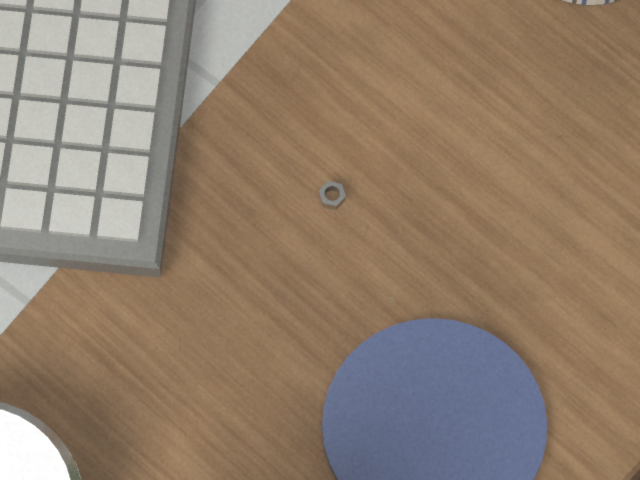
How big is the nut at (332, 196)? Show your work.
Actual size ≈ 1.1 cm
Endpoints: (332, 182), (332, 208)
Size in pixels = 208 - 182 = 26 px
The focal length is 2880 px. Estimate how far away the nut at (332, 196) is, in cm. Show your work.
Distance from the camera = focal length · actual size / size in pixels = 2880 · 1.1 / 26 = 121.8 cm
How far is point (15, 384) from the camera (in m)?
1.119
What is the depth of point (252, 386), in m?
1.120
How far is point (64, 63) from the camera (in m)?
1.148
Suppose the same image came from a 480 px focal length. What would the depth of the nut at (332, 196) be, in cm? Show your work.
Distance from the camera = focal length · actual size / size in pixels = 480 · 1.1 / 26 = 20.3 cm
